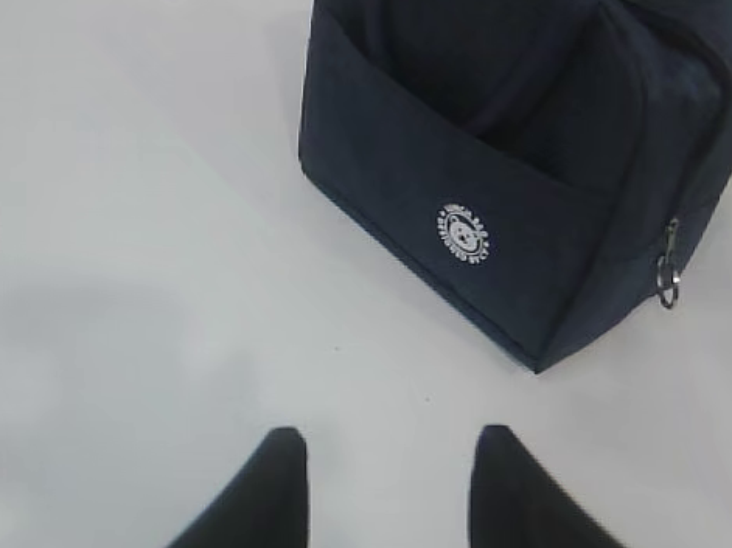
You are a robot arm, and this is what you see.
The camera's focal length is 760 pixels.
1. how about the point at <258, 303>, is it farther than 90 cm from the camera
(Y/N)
N.
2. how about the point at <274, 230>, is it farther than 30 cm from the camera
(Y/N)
Y.
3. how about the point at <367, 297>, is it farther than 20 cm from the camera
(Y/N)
Y.
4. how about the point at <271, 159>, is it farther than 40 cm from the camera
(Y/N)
Y.
